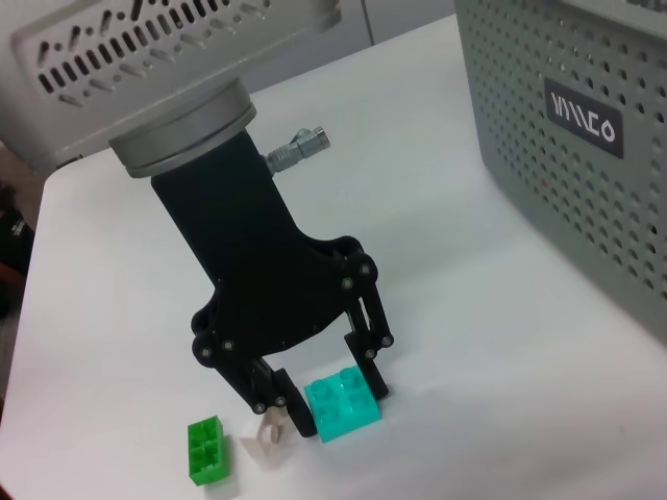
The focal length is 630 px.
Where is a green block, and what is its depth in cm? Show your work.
Pixel: (206, 448)
Opposite edges: (189, 453), (225, 448)
Size in the image = √((225 − 189)² + (453 − 448)²) = 36 px
Real size ≈ 1.9 cm
Depth = focal length × real size ÷ size in the image = 630 × 1.9 ÷ 36 = 33.2 cm
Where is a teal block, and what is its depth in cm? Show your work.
Pixel: (344, 406)
Opposite edges: (313, 415), (369, 390)
Size in the image = √((369 − 313)² + (415 − 390)²) = 61 px
Real size ≈ 3.1 cm
Depth = focal length × real size ÷ size in the image = 630 × 3.1 ÷ 61 = 32.0 cm
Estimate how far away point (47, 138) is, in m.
0.196
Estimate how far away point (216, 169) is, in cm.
22.9
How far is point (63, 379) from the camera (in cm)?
40.7
